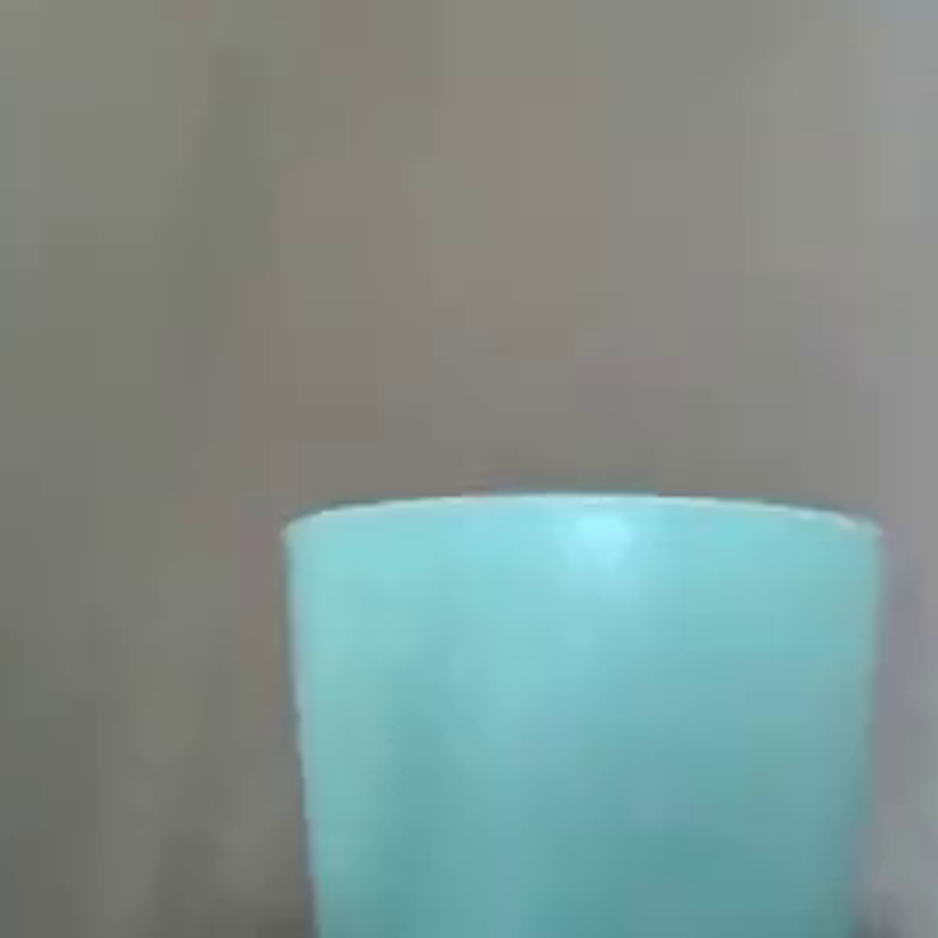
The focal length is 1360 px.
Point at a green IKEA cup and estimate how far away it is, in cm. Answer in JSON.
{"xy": [582, 708], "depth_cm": 13.7}
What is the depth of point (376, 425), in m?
0.21
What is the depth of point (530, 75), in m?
0.23
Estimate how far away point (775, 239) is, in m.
0.22
